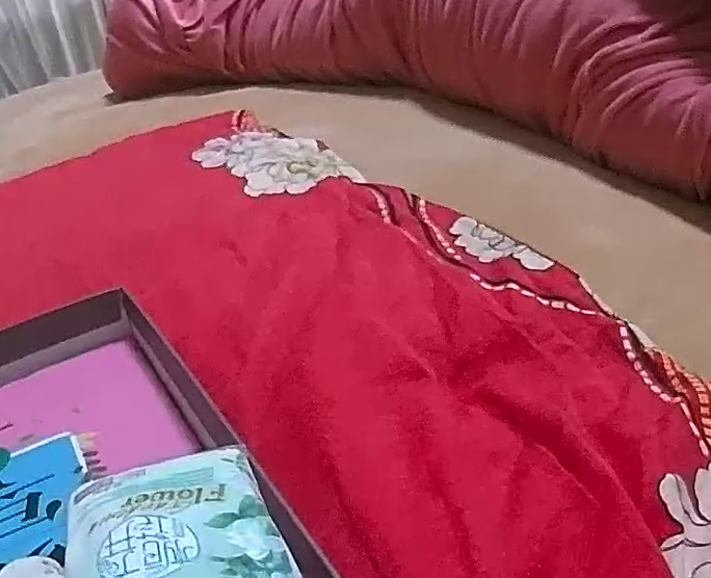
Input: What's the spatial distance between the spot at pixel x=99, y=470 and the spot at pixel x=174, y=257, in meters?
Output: around 0.209 meters
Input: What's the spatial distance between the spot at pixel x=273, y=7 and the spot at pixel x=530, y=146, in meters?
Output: around 0.505 meters
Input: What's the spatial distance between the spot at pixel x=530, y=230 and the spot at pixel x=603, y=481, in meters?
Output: around 0.241 meters
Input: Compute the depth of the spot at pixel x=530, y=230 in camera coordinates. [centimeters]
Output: around 42.3 centimeters
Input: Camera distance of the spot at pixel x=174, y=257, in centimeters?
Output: around 42.3 centimeters
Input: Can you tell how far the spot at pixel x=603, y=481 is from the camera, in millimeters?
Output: around 207 millimeters
